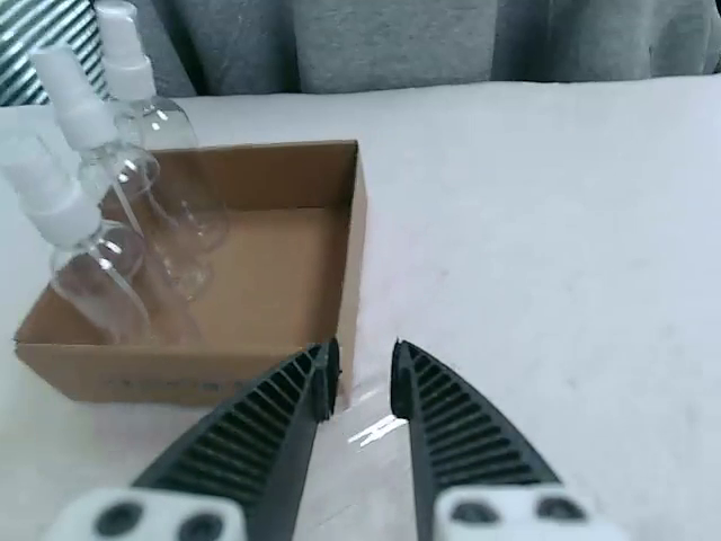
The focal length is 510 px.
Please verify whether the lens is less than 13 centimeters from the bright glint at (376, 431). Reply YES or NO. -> NO
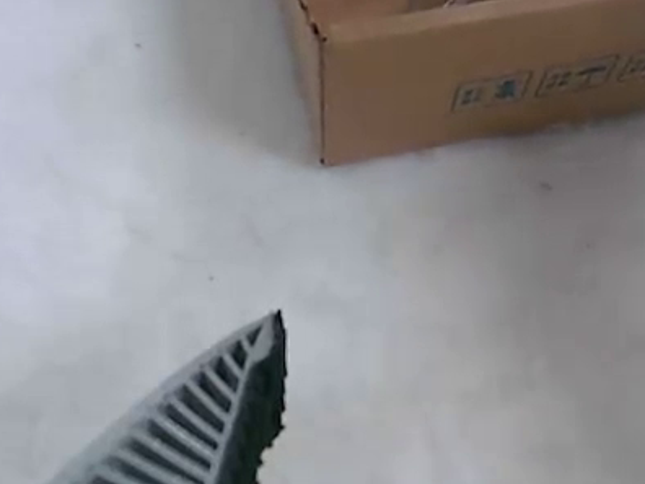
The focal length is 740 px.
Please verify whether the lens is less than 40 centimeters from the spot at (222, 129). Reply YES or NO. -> YES
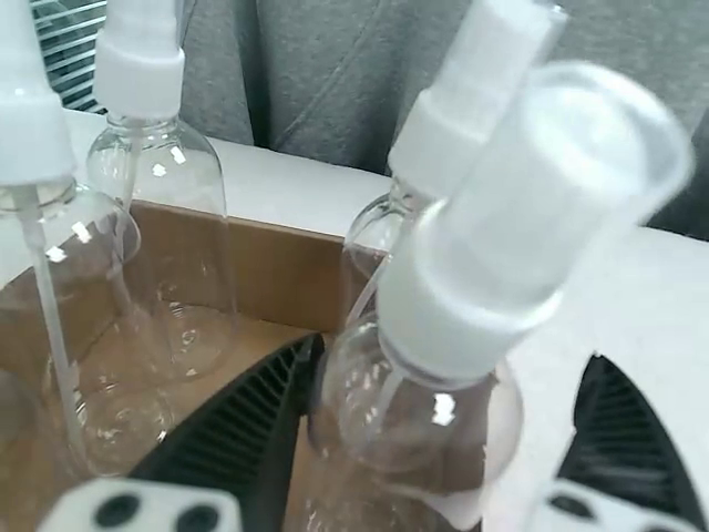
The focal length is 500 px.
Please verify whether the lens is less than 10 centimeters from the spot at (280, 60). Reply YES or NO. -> NO
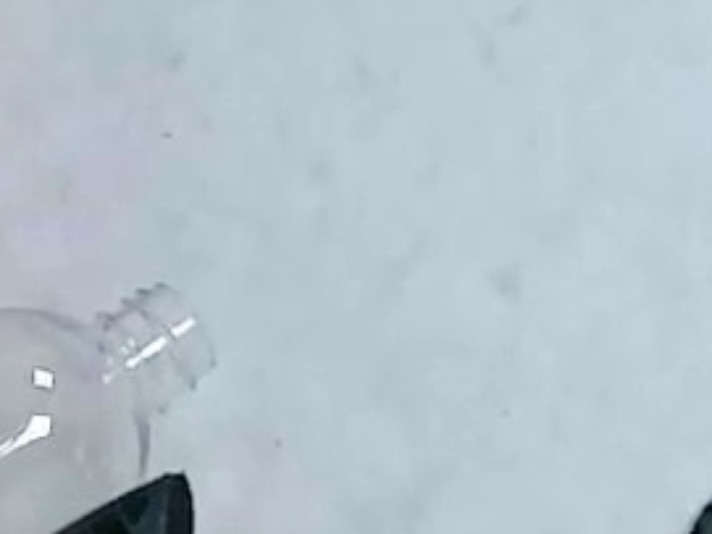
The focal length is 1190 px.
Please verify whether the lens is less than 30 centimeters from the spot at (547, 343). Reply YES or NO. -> YES
